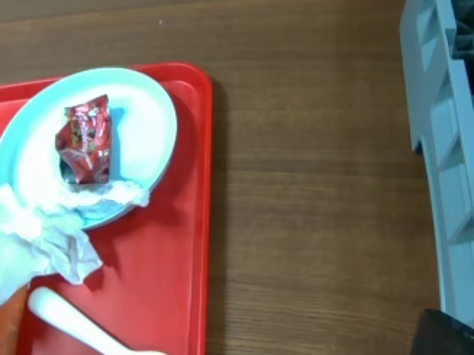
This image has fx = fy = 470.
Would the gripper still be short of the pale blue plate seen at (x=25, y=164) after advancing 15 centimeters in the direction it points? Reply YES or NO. YES
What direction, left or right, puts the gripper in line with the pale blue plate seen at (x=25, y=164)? Left, no doubt.
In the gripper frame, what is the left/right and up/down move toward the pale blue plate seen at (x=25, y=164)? It's 16.2 centimeters to the left and 12.7 centimeters down in the gripper's frame.
